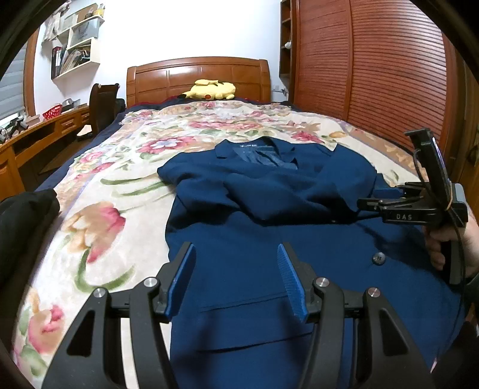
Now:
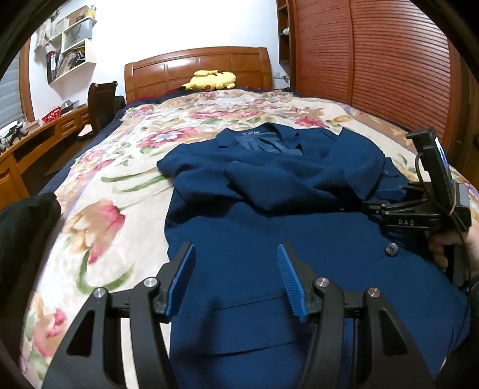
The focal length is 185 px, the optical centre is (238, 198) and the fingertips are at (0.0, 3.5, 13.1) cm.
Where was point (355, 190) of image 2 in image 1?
[347, 202]
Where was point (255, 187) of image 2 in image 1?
[253, 198]
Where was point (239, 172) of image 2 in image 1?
[238, 183]
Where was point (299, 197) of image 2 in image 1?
[294, 209]
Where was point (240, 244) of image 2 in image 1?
[238, 250]
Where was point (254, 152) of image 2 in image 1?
[252, 164]
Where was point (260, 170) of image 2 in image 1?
[257, 182]
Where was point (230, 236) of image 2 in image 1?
[228, 242]
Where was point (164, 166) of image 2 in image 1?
[165, 173]
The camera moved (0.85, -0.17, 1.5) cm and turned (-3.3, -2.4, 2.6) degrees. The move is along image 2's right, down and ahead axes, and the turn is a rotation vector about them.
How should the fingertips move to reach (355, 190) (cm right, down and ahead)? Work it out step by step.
In image 1: (347, 202)
Lens distortion: too large to triangulate
Depth ≈ 21.8 cm
Right of the camera ≈ 16.1 cm
Down from the camera ≈ -1.2 cm
From the fingertips = (right, down, depth) - fingertips = (16.1, -1.2, 21.8) - (0.0, 3.5, 13.1) = (16.1, -4.7, 8.7) cm
Between the fingers? no
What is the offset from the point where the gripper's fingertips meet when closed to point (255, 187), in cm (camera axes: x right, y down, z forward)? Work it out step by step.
In image 1: (253, 198)
Lens distortion: small
Without the rotation = (253, 198) rotated by (3.3, 2.4, -2.6) degrees = (261, 186)
Shift in x = 261 - 255 = 6 px, too small to triangulate
Depth ≈ 21.6 cm
Right of the camera ≈ 2.1 cm
Down from the camera ≈ -1.4 cm
From the fingertips = (right, down, depth) - fingertips = (2.1, -1.4, 21.6) - (0.0, 3.5, 13.1) = (2.1, -4.9, 8.5) cm
Between the fingers? no
